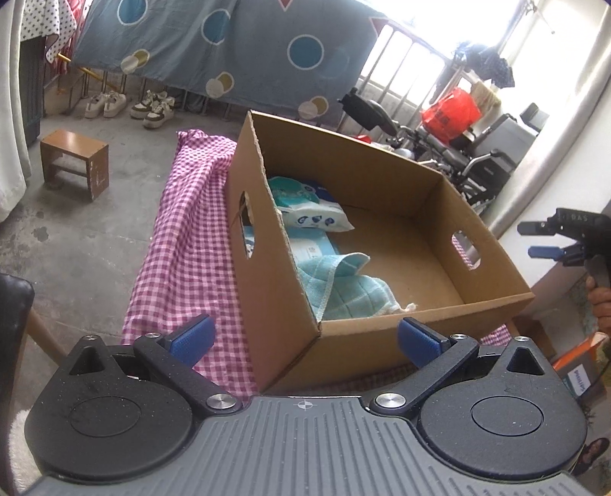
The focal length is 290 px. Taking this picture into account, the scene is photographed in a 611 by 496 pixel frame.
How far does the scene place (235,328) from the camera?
0.772ft

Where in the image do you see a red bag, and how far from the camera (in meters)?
(451,113), 1.159 meters

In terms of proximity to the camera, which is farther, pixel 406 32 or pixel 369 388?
pixel 406 32

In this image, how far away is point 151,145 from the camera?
44.04 inches

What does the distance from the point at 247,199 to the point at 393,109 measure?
175.2cm

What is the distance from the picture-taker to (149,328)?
19.3 cm

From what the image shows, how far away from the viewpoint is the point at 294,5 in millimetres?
1068

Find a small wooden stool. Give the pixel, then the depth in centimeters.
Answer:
(77, 144), 68.0 centimeters

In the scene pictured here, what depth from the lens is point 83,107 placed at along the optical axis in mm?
1093

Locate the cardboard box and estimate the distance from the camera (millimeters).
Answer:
(382, 336), 163 millimeters

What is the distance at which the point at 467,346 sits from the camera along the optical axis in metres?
0.081

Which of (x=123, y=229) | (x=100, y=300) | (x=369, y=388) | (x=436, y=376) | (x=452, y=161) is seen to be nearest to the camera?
(x=436, y=376)

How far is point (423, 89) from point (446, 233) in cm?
156.1

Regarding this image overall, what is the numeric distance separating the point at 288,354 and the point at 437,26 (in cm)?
214.0

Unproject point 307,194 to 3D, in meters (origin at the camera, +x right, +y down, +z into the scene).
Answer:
(0.002, -0.069, 0.344)

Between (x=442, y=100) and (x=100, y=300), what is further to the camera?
(x=442, y=100)

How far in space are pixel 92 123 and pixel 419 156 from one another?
1.744 metres

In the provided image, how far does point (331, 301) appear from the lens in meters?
0.261

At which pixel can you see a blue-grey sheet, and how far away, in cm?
(229, 50), 120.5 cm

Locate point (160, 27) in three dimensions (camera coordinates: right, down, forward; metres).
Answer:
(-0.765, -1.179, 1.015)

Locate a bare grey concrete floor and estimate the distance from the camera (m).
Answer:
(88,244), 0.673 m

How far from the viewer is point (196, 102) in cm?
142.2

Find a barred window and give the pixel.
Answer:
[416,57]
